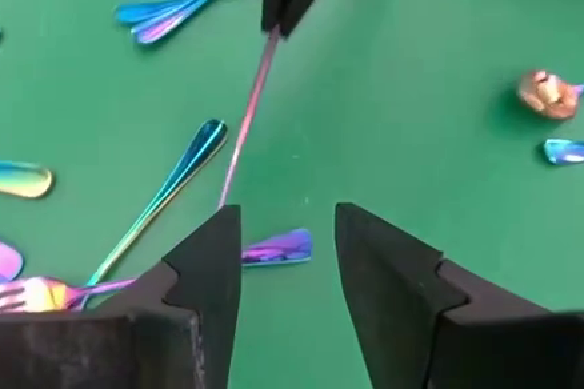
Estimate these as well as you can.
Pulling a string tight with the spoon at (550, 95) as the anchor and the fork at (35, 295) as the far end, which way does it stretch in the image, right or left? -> left
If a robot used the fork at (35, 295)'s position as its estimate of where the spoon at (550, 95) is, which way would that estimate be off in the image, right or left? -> left
